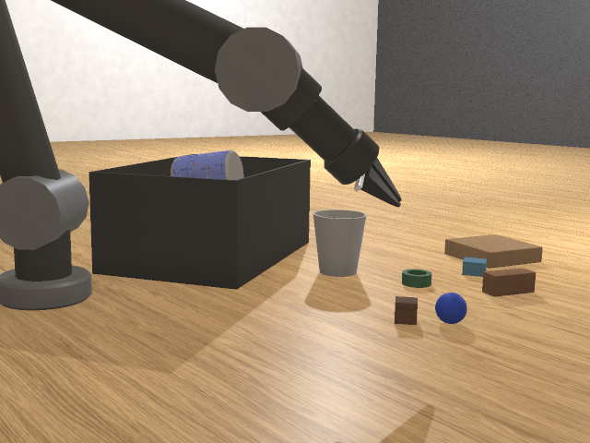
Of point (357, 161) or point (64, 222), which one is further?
point (64, 222)

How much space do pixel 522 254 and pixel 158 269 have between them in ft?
2.14

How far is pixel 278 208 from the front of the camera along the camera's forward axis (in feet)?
4.17

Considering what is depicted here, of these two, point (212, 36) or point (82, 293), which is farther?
point (82, 293)

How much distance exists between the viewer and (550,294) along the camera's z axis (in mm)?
1109

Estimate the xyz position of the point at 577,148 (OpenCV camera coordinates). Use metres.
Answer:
(1.689, -0.438, 4.264)

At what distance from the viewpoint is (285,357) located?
829mm

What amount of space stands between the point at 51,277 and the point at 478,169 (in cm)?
225.7

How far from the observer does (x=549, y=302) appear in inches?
42.11

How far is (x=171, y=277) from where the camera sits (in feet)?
3.74

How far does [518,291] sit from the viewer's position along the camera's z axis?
1109 millimetres

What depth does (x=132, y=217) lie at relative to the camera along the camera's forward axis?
45.10 inches

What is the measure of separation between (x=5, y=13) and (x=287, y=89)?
423 mm

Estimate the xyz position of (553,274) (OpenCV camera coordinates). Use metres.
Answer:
(0.448, 0.092, 1.236)

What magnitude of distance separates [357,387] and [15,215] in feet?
1.74

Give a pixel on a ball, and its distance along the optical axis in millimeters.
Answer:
(451, 307), 939 millimeters

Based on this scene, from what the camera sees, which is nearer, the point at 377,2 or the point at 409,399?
the point at 409,399

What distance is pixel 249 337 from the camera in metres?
0.90
